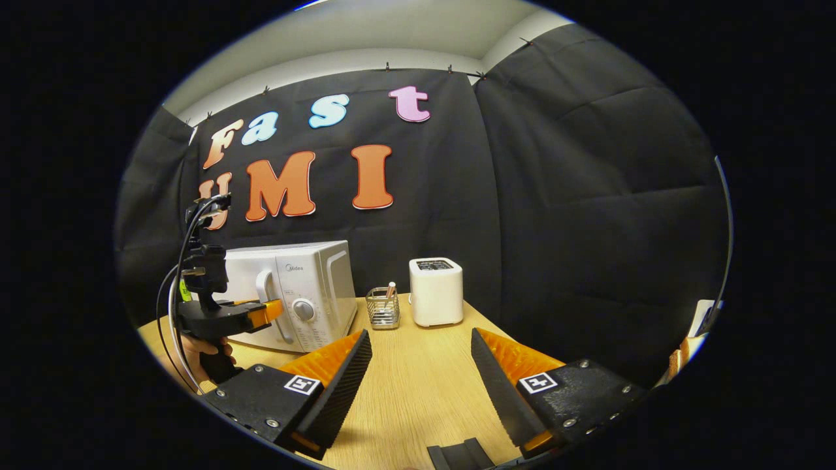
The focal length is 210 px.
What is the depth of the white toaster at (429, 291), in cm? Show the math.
True size ≈ 11.7 cm
Opposite edges: (410, 292), (463, 291)
Size in the image = √((463 − 410)² + (292 − 291)²) = 53 px
Distance = focal length × true size ÷ size in the image = 210 × 11.7 ÷ 53 = 46.4 cm
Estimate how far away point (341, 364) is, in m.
0.095
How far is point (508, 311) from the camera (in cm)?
76.2
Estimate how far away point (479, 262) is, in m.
0.816
